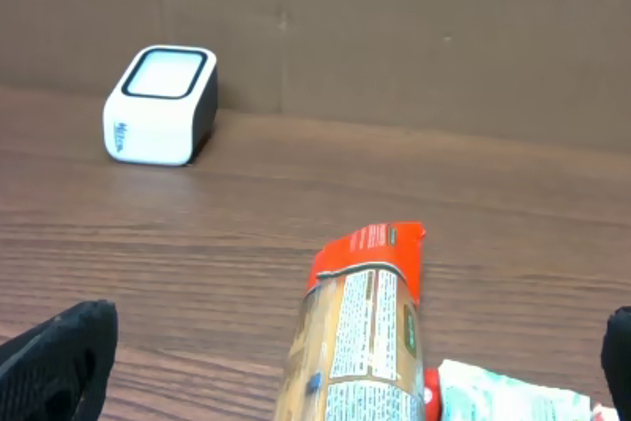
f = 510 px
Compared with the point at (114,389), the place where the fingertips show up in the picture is higher.
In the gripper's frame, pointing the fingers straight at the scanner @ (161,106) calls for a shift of 19.5 cm to the left and 10.1 cm down.
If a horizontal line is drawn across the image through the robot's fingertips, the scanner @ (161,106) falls above it.
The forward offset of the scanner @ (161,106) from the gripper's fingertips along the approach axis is 38.9 cm.
